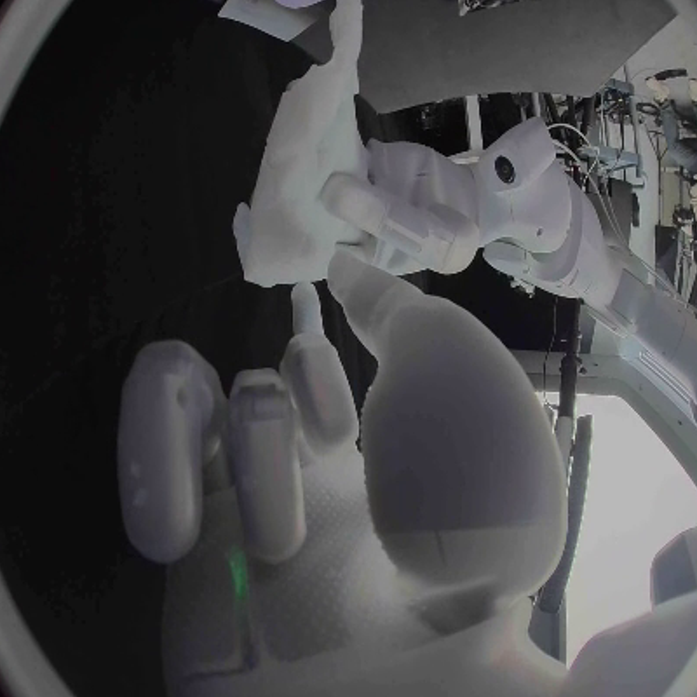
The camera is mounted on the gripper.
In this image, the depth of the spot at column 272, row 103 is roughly 58.0 centimeters.
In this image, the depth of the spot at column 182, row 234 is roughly 44.0 centimeters.
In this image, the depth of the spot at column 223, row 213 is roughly 52.6 centimeters.
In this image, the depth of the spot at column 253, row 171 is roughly 57.9 centimeters.
